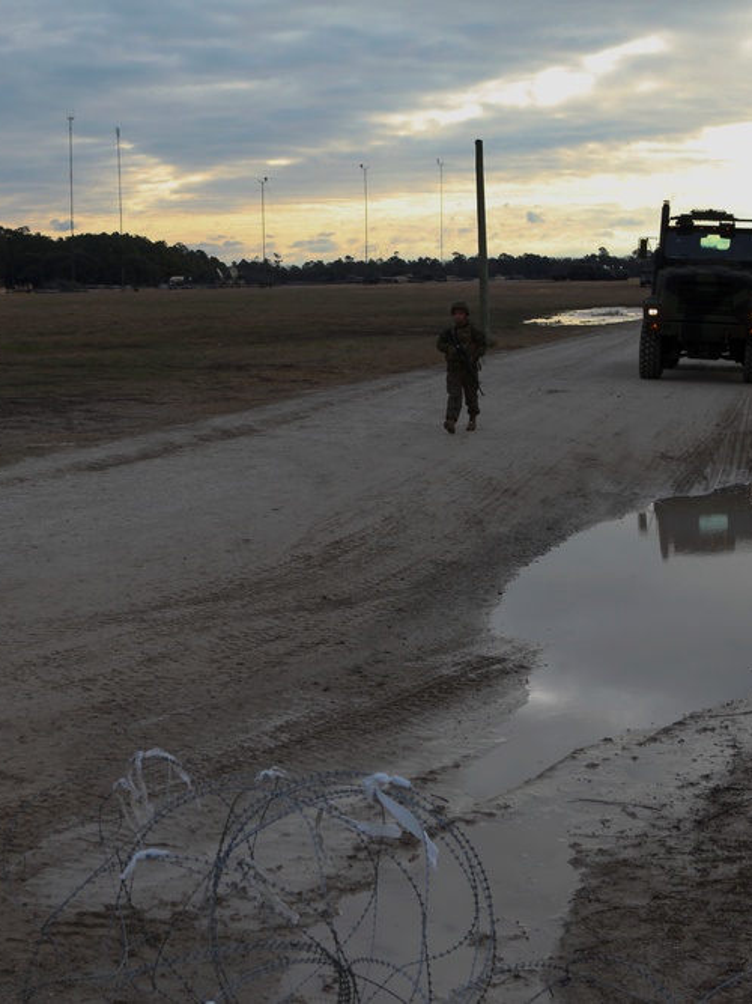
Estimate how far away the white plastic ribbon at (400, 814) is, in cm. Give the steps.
Edge pixels: (363, 778), (438, 861)
Actual size ≈ 31.9 cm
Size in the image = √((438 - 363)² + (861 - 778)²) = 112 px
Focal length ≈ 1330 px
Depth = focal length · actual size / size in the image = 1330 · 31.9 / 112 = 378.8 cm
